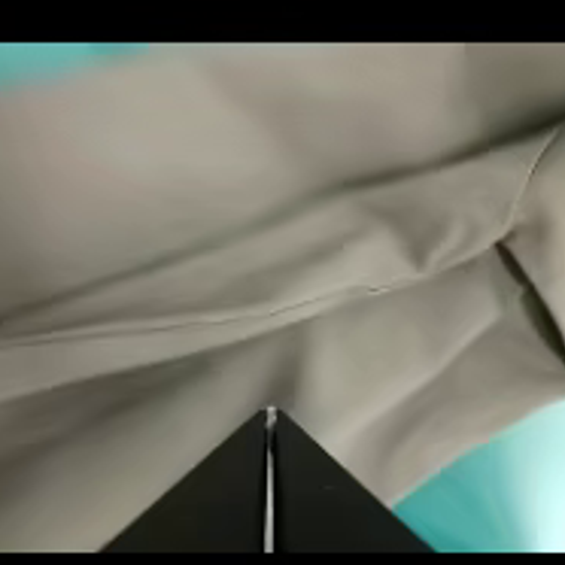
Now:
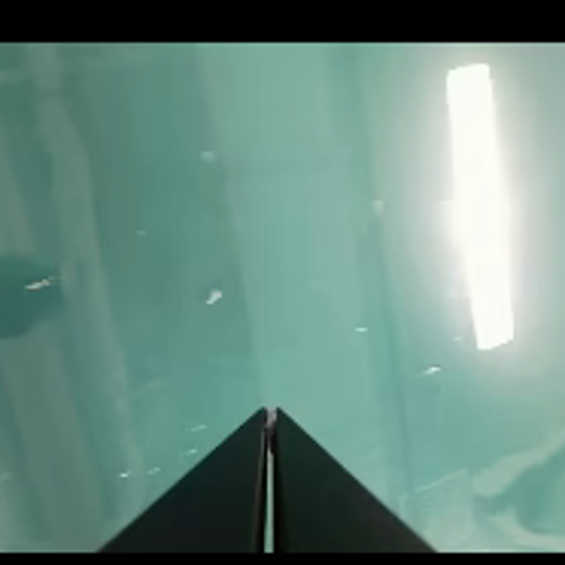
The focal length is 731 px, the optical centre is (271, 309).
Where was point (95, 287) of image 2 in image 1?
out of view
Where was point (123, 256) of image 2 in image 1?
out of view
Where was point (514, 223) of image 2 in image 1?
out of view
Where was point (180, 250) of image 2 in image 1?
out of view
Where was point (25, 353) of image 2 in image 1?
out of view
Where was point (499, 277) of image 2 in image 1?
out of view
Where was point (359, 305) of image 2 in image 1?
out of view
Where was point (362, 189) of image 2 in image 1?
out of view
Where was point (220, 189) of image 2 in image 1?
out of view
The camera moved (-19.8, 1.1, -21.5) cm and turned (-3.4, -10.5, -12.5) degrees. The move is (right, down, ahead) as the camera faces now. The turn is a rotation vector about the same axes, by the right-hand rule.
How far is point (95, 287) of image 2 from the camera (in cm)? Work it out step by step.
Same point in image 1: out of view, so can't triangulate
Estimated depth ≈ 30.5 cm
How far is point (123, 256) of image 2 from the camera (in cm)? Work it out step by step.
Same point in image 1: out of view, so can't triangulate
Estimated depth ≈ 30.7 cm
